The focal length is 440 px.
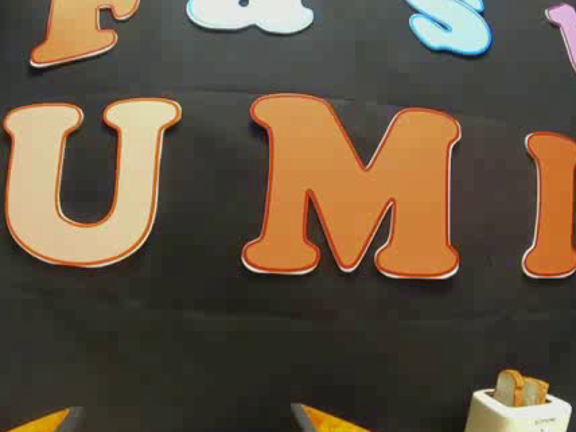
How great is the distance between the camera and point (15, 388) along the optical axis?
553 mm

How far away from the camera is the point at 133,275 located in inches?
24.27

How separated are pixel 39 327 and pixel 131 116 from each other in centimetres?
41.7

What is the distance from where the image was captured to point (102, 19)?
649 mm

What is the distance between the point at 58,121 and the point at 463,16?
0.819 m

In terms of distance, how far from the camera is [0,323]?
0.559m

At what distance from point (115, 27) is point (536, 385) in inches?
37.72

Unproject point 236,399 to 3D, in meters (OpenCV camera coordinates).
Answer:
(-0.070, 0.332, 0.630)

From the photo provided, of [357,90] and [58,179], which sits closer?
[58,179]

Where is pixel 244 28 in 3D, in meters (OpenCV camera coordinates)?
(-0.061, -0.377, 0.698)

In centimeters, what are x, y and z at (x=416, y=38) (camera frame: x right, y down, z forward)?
(26.8, -38.4, 75.1)

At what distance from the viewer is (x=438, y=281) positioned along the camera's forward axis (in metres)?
0.672

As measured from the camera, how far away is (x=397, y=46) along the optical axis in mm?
743

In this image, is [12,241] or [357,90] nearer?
[12,241]

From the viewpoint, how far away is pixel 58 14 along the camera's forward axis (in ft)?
2.071

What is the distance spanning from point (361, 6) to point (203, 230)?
0.577 meters

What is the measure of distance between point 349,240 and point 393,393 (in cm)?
30.4

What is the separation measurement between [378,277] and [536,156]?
0.403 m

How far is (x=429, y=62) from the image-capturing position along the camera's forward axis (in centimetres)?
73.7

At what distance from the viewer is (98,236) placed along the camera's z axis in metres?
0.612
